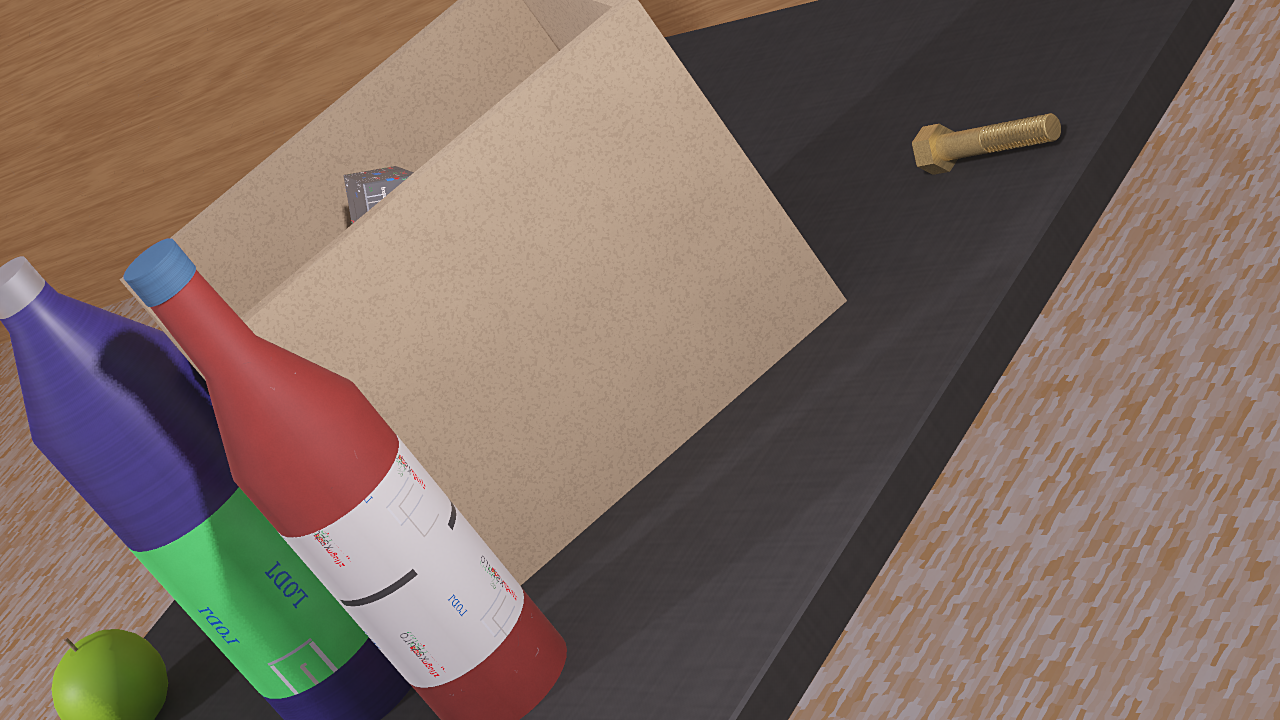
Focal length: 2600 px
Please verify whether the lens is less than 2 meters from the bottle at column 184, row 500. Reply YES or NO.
YES

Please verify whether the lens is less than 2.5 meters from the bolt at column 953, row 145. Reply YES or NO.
YES

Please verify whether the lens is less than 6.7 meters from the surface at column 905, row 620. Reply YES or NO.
YES

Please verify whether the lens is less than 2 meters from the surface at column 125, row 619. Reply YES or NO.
NO

